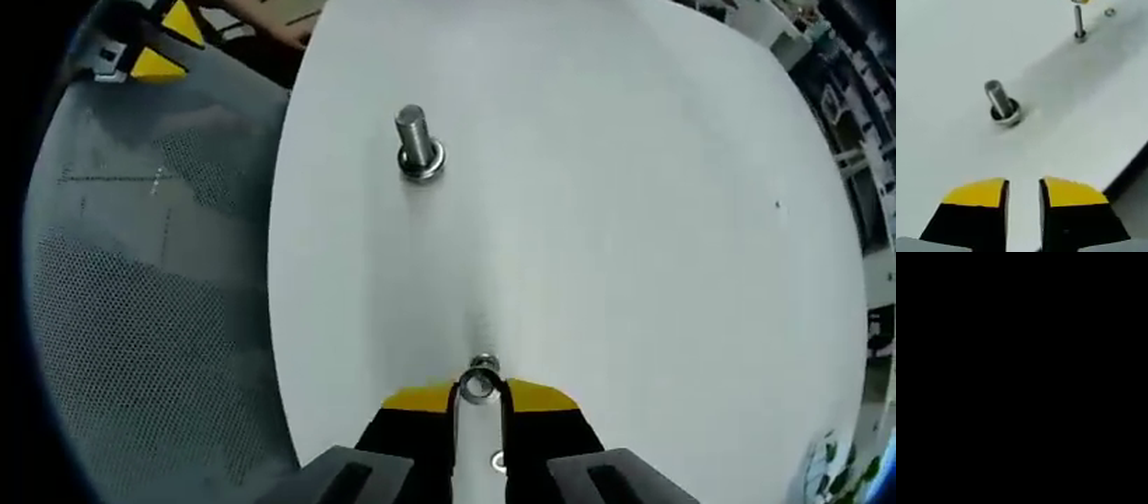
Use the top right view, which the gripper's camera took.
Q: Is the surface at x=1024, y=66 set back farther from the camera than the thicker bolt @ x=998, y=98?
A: Yep.
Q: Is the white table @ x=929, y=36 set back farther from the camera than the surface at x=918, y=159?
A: Yep.
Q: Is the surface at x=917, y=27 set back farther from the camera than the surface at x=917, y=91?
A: Yep.
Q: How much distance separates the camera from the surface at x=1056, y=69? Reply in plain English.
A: I'd estimate 0.359 metres.
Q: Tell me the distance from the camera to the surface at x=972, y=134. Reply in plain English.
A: 0.339 metres.
